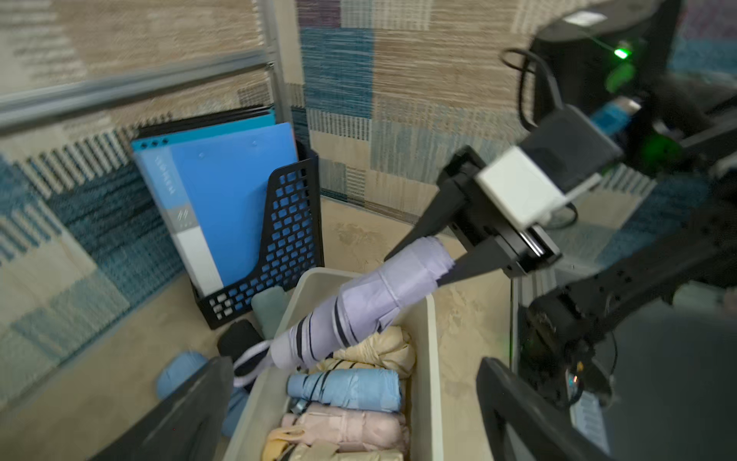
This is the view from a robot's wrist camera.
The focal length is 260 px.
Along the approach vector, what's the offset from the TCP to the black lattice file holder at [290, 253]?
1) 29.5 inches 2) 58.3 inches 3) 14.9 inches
3
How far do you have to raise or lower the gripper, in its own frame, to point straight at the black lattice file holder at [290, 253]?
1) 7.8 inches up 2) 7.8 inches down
2
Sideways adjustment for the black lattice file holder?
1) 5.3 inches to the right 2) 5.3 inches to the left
2
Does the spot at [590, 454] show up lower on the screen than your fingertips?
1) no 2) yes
2
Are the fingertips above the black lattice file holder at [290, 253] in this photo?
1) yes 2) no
2
